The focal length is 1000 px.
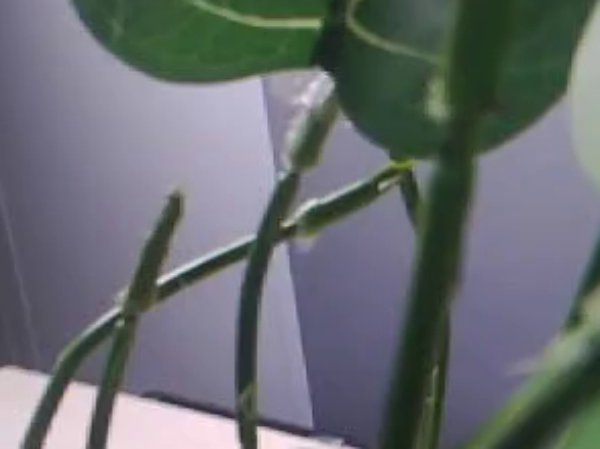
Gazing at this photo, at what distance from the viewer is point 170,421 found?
0.745 meters

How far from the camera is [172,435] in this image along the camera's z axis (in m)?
0.719

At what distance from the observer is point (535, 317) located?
32.04 inches

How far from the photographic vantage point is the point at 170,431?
72.8 cm
